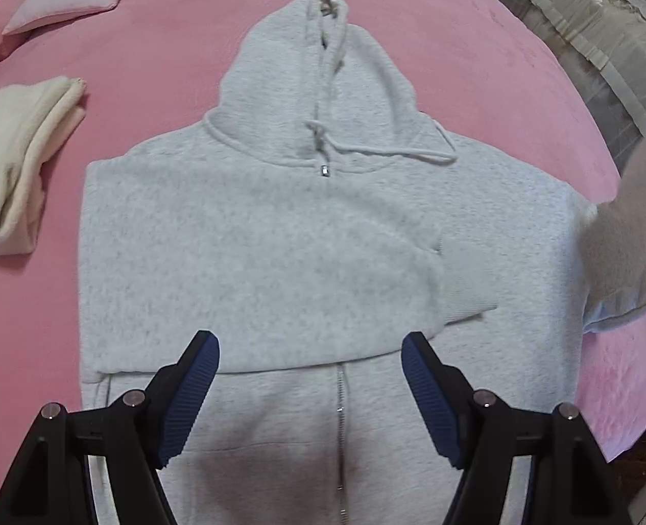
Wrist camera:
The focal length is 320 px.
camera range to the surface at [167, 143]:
34cm
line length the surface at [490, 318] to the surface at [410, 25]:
62cm
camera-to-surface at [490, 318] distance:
32cm
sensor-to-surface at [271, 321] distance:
29cm
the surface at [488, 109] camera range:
46cm
